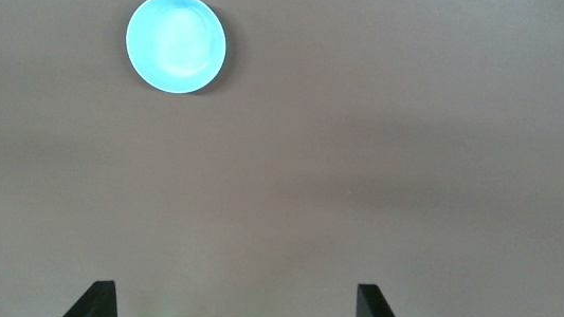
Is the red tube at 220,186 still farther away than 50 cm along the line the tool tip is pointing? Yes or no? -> Can't see any red tube.
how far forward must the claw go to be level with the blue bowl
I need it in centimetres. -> 39.4
